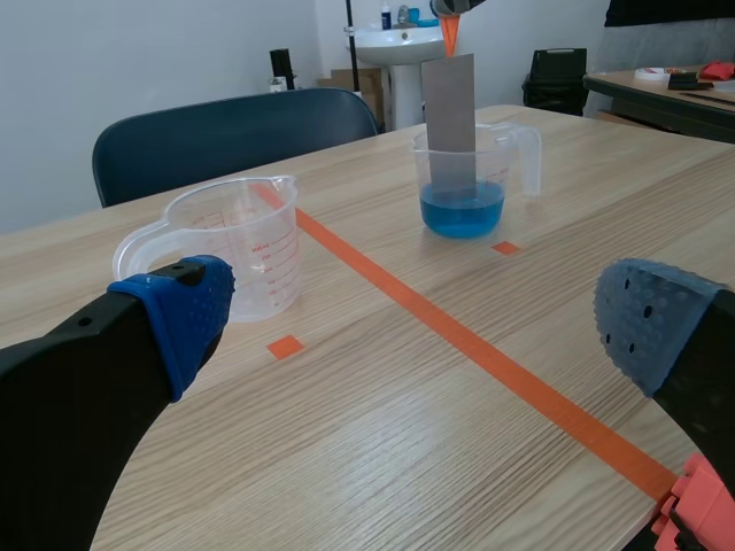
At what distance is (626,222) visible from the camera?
1.423 ft

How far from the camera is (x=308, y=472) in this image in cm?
23.0

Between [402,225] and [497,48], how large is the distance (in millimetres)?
2510

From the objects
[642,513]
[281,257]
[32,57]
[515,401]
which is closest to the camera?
[642,513]

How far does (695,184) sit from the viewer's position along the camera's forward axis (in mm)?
497

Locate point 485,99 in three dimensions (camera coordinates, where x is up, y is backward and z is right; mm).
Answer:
(1091, -2655, 670)

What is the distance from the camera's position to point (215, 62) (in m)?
1.895

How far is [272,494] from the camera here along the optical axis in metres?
0.221

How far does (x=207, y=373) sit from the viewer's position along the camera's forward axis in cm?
29.7

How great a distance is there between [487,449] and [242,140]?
2.091 ft

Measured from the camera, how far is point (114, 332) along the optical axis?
0.241 feet

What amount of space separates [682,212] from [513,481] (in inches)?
14.42

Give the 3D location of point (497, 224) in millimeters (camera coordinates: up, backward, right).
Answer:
(59, -448, 125)

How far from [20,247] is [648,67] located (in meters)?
1.259

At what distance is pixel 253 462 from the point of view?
0.779ft

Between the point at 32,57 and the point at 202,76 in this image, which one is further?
the point at 202,76

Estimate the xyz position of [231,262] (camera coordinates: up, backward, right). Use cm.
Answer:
(1.4, -29.7, -9.2)

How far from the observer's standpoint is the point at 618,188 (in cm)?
50.1

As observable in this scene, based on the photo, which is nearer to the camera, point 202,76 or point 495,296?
point 495,296

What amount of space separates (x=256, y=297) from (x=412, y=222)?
20.1cm

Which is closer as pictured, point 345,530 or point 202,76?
point 345,530

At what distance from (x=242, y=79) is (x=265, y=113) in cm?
150.3

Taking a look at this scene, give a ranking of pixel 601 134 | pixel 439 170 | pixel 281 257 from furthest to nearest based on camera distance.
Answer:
1. pixel 601 134
2. pixel 439 170
3. pixel 281 257
